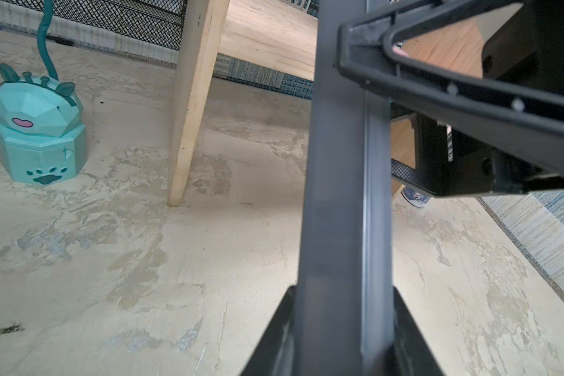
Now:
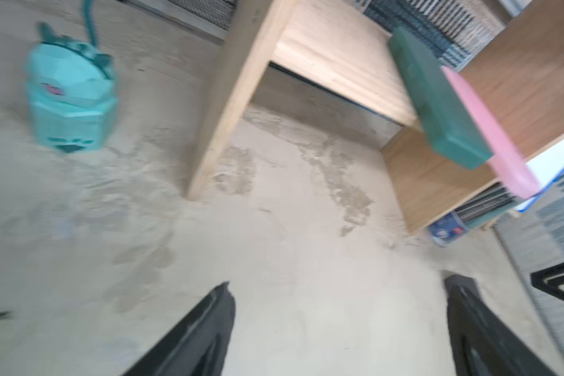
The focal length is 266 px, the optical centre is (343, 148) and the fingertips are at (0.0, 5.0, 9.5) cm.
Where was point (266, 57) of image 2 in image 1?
[214, 50]
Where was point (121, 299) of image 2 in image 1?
[123, 298]
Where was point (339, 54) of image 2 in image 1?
[281, 41]
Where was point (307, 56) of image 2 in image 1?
[250, 44]
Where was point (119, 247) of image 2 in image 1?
[112, 256]
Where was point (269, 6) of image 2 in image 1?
[207, 6]
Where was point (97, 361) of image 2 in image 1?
[112, 351]
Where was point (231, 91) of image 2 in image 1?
[191, 88]
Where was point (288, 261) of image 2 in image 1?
[276, 242]
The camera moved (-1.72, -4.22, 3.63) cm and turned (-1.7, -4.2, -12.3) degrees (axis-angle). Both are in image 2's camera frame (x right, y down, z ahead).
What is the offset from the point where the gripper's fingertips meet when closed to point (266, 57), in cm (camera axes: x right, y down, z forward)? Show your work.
Same point in image 1: (214, 50)
Lens distortion: small
Without the rotation = (214, 50) rotated by (1.7, 4.2, 12.3) degrees = (260, 21)
Parallax in y = 21 - 57 = -36 px
Pixels from centre = 21 - 148 = -127 px
Depth = (focal length · move down - pixels from centre · move ahead) / parallax = (266 · (-4.22) - (-127) · 3.63) / (-36) = (-1122.52 - (-461.01)) / (-36) = -661.51 / (-36) = 18.4 cm
Right of the camera ≈ -5.3 cm
Down from the camera ≈ -5.8 cm
Offset = (right, down, depth) - fingertips = (-5.3, -5.8, 18.4) - (0.0, 5.0, 9.5) = (-5.3, -10.8, 8.9) cm
Between the fingers? no
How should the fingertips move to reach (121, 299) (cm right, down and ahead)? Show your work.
Same point in image 1: (123, 298)
Lens distortion: small
Without the rotation = (123, 298) rotated by (1.7, 4.2, 12.3) degrees = (133, 235)
Parallax in y = 235 - 299 = -64 px
Pixels from centre = 235 - 148 = 87 px
Depth = (focal length · move down - pixels from centre · move ahead) / parallax = (266 · (-4.22) - 87 · 3.63) / (-64) = (-1122.52 - 315.81) / (-64) = -1438.33 / (-64) = 22.5 cm
Right of the camera ≈ -18.8 cm
Down from the camera ≈ 12.1 cm
Offset = (right, down, depth) - fingertips = (-18.8, 12.1, 22.5) - (0.0, 5.0, 9.5) = (-18.8, 7.1, 13.0) cm
Between the fingers? no
